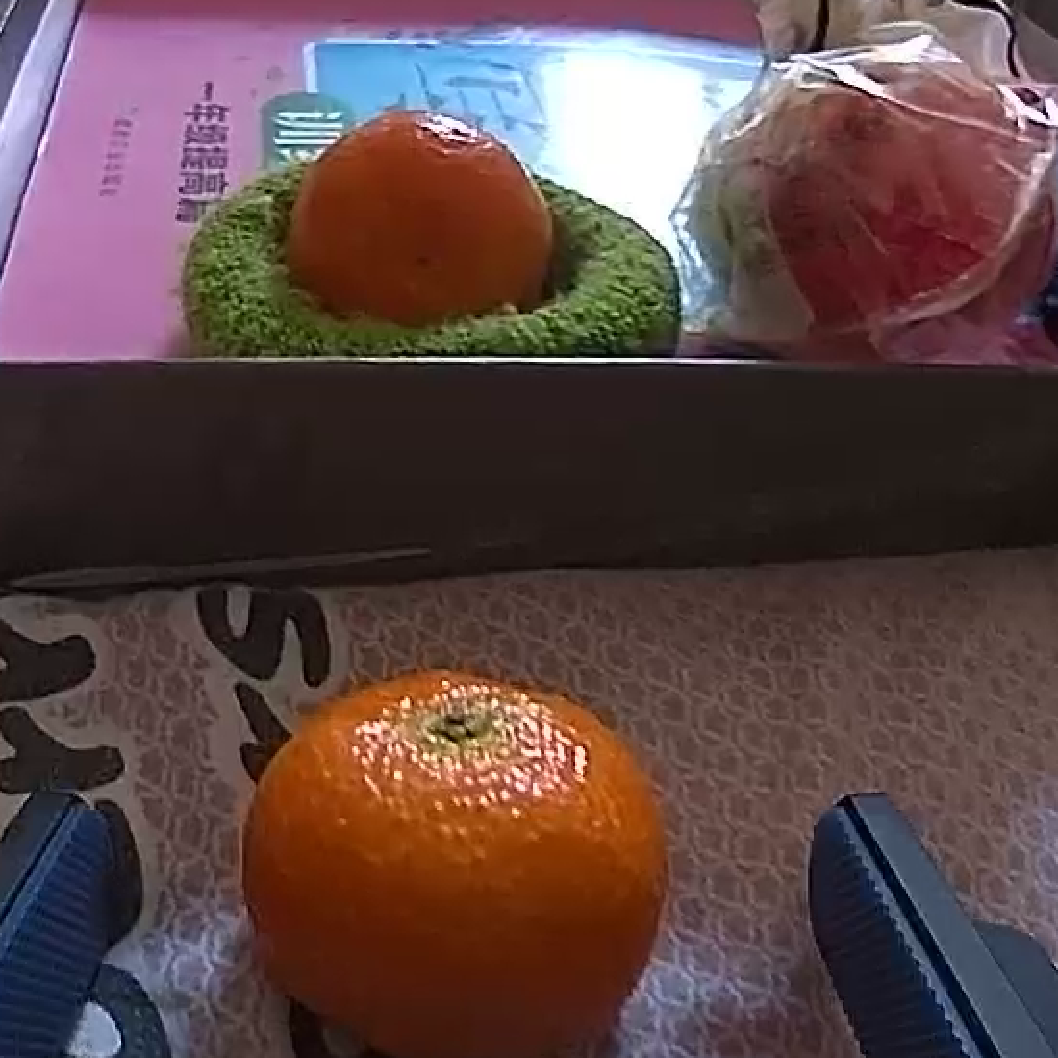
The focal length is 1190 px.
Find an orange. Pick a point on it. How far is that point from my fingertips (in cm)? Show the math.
Where the fingertips would meet: at (470, 807), depth ≈ 13.1 cm
Orange: at (453, 841), depth ≈ 9.9 cm
Ahead = object depth - fingertip depth = 9.9 - 13.1 = -3.2 cm
Right of the fingertips ≈ -0.1 cm
Down from the fingertips ≈ -0.5 cm
Distance = sqrt(ahead^2 + right^2 + down^2) = sqrt((-3.2)^2 + (-0.1)^2 + (-0.5)^2) = 3.2 cm
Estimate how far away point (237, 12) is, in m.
0.28
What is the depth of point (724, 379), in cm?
14.5
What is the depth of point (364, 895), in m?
0.10
